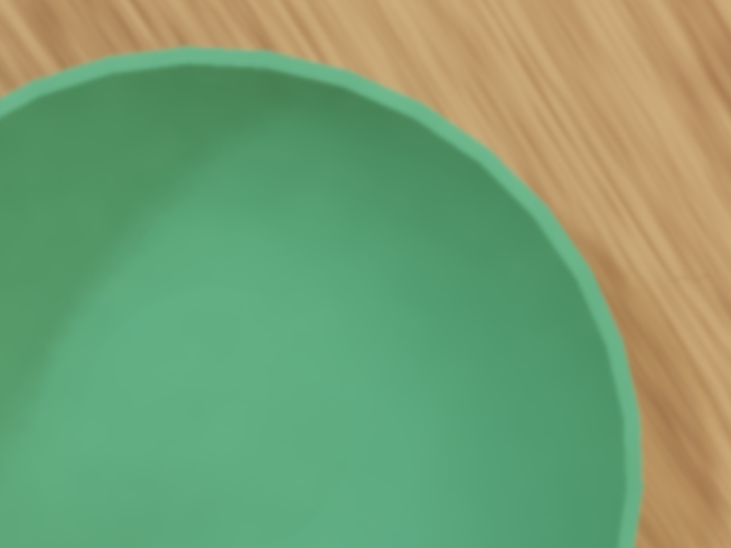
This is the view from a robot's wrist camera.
> For this image, determine the depth of the spot at pixel (276, 383). In cm, please. Roughly is fine.
22
> Estimate the real-world distance between the spot at pixel (307, 406) and the spot at pixel (276, 383). In cm, please. Roughly is fine.
1
> The bowl at (212, 406) from the spot at pixel (371, 103), distance, in cm? Roughly is fine.
9
